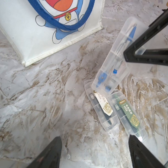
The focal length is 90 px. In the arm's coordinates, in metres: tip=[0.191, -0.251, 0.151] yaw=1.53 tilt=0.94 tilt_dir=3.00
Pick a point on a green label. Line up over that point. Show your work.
Green label: at (127, 115)
Spot straight below the gripper: (87, 138)
Offset right in the image ≈ 0.096 m
Offset up in the image ≈ 0.050 m
Image right, in the arm's axes = (cos(yaw), sin(yaw)) = (cos(1.53), sin(1.53)) = (0.041, 0.999)
Image up, in the arm's axes = (-sin(yaw), cos(yaw)) = (-0.999, 0.041)
Move = offset right × image right + offset up × image up = 0.096 × (0.041, 0.999) + 0.050 × (-0.999, 0.041) = (-0.046, 0.098) m
New position = tip + move = (0.191, -0.251) + (-0.046, 0.098) = (0.145, -0.153) m
Length of the move = √((-0.046)² + 0.098²) = 0.108 m
Lined up already (within 0.02 m)? 0.108 ≥ 0.02, so no
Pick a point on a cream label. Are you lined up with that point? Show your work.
Cream label: at (107, 107)
Spot straight below the gripper: (87, 138)
Offset right in the image ≈ 0.046 m
Offset up in the image ≈ 0.066 m
Image right, in the arm's axes = (cos(yaw), sin(yaw)) = (cos(1.53), sin(1.53)) = (0.041, 0.999)
Image up, in the arm's axes = (-sin(yaw), cos(yaw)) = (-0.999, 0.041)
Move = offset right × image right + offset up × image up = 0.046 × (0.041, 0.999) + 0.066 × (-0.999, 0.041) = (-0.064, 0.049) m
New position = tip + move = (0.191, -0.251) + (-0.064, 0.049) = (0.127, -0.202) m
Length of the move = √((-0.064)² + 0.049²) = 0.081 m
Lined up (within 0.02 m)? 0.081 ≥ 0.02, so no
